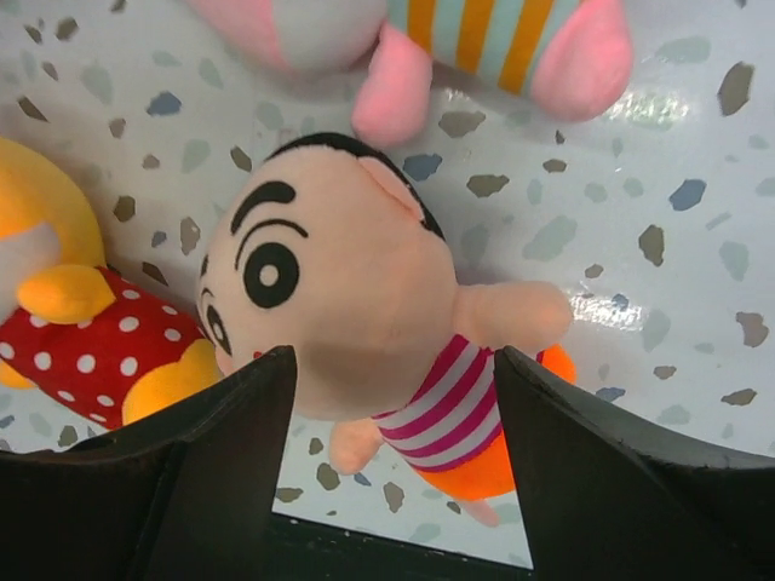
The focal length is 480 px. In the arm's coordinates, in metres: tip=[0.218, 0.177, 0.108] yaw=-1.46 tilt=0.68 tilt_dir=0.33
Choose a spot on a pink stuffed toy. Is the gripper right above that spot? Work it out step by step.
Pink stuffed toy: pixel (561, 53)
Going straight down, the gripper lands at: (399, 342)
Error right in the picture ~ 0.050 m
Error up in the picture ~ 0.095 m
Picture right, in the arm's axes = (cos(yaw), sin(yaw)) = (cos(-1.46), sin(-1.46)) = (0.111, -0.994)
Picture up, in the arm's axes = (-sin(yaw), cos(yaw)) = (0.994, 0.111)
Move = error right * picture right + error up * picture up = 0.050 * (0.111, -0.994) + 0.095 * (0.994, 0.111) = (0.100, -0.039) m
Goal = tip + move = (0.218, 0.177) + (0.100, -0.039) = (0.318, 0.138) m
Length of the move = sqrt(0.100**2 + (-0.039)**2) = 0.107 m
Lined up (within 0.02 m)? 0.107 >= 0.02, so no
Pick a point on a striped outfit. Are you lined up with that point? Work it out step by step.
Striped outfit: pixel (497, 41)
Going straight down, the gripper lands at: (399, 342)
Error right in the picture ~ 0.029 m
Error up in the picture ~ 0.100 m
Picture right, in the arm's axes = (cos(yaw), sin(yaw)) = (cos(-1.46), sin(-1.46)) = (0.111, -0.994)
Picture up, in the arm's axes = (-sin(yaw), cos(yaw)) = (0.994, 0.111)
Move = error right * picture right + error up * picture up = 0.029 * (0.111, -0.994) + 0.100 * (0.994, 0.111) = (0.103, -0.018) m
Goal = tip + move = (0.218, 0.177) + (0.103, -0.018) = (0.321, 0.159) m
Length of the move = sqrt(0.103**2 + (-0.018)**2) = 0.105 m
Lined up (within 0.02 m)? 0.105 >= 0.02, so no
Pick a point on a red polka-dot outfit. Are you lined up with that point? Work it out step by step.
Red polka-dot outfit: pixel (87, 366)
Going straight down, the gripper lands at: (399, 342)
Error right in the picture ~ -0.144 m
Error up in the picture ~ -0.024 m
Picture right, in the arm's axes = (cos(yaw), sin(yaw)) = (cos(-1.46), sin(-1.46)) = (0.111, -0.994)
Picture up, in the arm's axes = (-sin(yaw), cos(yaw)) = (0.994, 0.111)
Move = error right * picture right + error up * picture up = -0.144 * (0.111, -0.994) + (-0.024) * (0.994, 0.111) = (-0.040, 0.140) m
Goal = tip + move = (0.218, 0.177) + (-0.040, 0.140) = (0.178, 0.317) m
Length of the move = sqrt((-0.040)**2 + 0.140**2) = 0.146 m
Lined up (within 0.02 m)? 0.146 >= 0.02, so no
